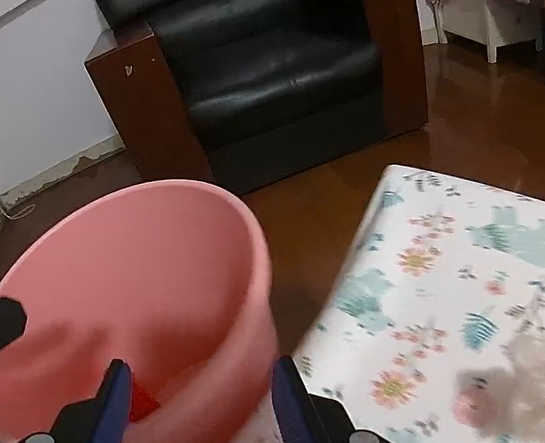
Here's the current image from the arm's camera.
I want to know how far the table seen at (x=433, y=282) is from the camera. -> ~0.220 m
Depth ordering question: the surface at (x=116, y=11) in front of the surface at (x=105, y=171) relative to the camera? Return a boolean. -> True
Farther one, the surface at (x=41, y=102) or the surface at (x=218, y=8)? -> The surface at (x=41, y=102)
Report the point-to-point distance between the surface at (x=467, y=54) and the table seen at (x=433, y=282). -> ~1.926 m
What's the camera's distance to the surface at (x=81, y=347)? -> ~0.324 m
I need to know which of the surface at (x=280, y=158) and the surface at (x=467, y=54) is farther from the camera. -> The surface at (x=467, y=54)
